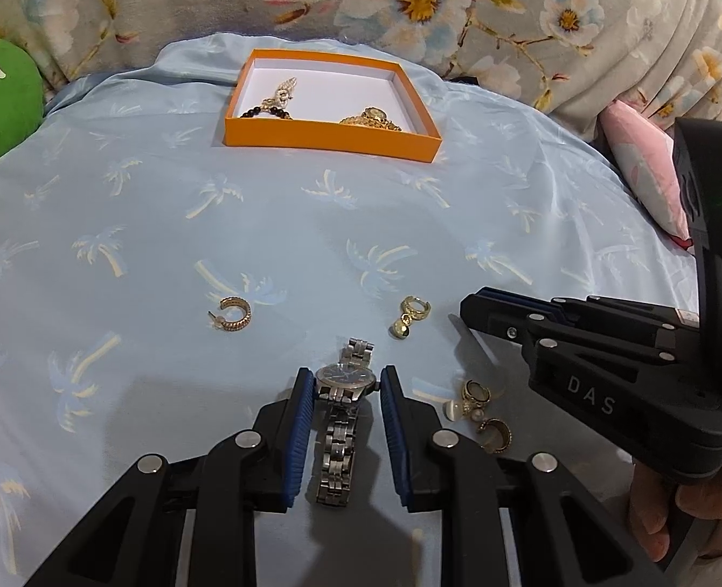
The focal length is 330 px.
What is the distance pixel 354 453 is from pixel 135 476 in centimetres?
8.3

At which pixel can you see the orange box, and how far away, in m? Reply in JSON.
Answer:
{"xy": [329, 140], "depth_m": 0.279}

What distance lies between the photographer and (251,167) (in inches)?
9.58

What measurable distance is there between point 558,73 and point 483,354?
66.8 centimetres

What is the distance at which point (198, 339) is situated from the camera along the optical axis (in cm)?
13.6

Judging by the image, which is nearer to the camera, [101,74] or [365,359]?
[365,359]

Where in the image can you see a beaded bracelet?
(270, 101)

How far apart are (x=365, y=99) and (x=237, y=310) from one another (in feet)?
1.085

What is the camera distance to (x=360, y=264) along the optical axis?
7.55 inches

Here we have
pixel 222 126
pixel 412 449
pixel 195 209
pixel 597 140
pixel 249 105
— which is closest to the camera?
pixel 412 449

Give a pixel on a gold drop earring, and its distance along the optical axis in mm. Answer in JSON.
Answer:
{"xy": [410, 311], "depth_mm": 172}

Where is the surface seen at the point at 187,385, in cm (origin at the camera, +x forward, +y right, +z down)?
(12.1, -7.2, 3.9)

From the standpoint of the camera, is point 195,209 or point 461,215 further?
point 461,215

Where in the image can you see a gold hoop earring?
(233, 316)

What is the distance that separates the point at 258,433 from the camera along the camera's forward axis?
79 millimetres

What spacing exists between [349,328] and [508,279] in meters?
0.123

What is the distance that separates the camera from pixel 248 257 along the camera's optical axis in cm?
17.7

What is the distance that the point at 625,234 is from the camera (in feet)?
1.169

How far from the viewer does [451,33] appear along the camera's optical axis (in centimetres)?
42.0

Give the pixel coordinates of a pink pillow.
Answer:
(647, 167)

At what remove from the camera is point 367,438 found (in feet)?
0.409

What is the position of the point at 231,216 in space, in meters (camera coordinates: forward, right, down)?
(0.198, -0.083, -0.050)

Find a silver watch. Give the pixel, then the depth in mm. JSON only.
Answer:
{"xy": [344, 378], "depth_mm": 123}
